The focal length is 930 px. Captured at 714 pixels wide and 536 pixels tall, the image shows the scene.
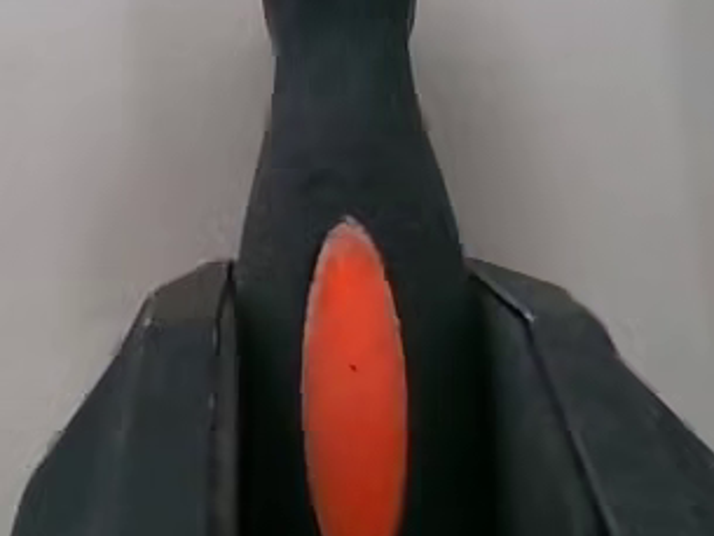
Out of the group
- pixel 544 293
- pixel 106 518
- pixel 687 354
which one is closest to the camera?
pixel 106 518

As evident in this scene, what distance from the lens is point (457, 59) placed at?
4.35 inches

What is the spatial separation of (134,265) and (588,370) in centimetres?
5.2

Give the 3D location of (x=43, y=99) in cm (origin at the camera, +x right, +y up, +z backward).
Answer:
(-3.7, 2.0, -10.6)

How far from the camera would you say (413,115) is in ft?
0.29

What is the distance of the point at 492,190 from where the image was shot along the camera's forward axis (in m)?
0.11

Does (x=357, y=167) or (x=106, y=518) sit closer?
(x=106, y=518)

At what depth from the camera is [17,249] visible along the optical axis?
0.10 m

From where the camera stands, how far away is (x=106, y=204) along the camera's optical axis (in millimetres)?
103

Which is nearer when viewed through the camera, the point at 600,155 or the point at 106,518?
the point at 106,518

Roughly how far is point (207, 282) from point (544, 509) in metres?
0.04

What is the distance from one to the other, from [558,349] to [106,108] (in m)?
0.06

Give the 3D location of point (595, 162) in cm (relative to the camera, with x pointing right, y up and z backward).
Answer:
(2.7, 1.2, -10.8)

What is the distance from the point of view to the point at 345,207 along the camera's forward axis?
0.270ft

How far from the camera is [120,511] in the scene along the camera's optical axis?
0.197 feet

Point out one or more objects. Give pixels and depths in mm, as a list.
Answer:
- orange-and-black screwdriver (357, 361): 77 mm

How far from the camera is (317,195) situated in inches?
3.28
